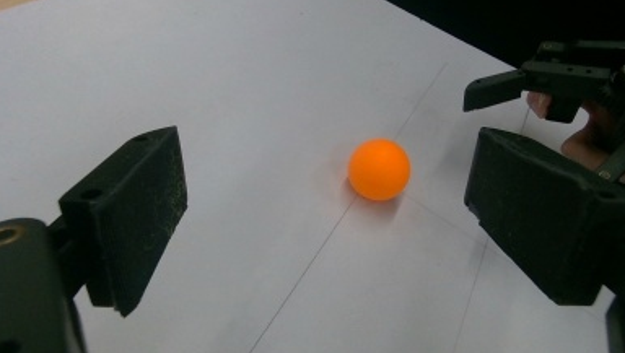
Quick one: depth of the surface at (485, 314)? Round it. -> about 21 cm
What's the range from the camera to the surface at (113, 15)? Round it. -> about 29 cm
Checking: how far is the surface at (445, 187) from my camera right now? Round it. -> about 27 cm
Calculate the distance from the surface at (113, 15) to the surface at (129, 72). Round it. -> about 7 cm
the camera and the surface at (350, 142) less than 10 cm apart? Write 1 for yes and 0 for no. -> 0
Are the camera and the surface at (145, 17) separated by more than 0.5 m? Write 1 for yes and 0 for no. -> 0
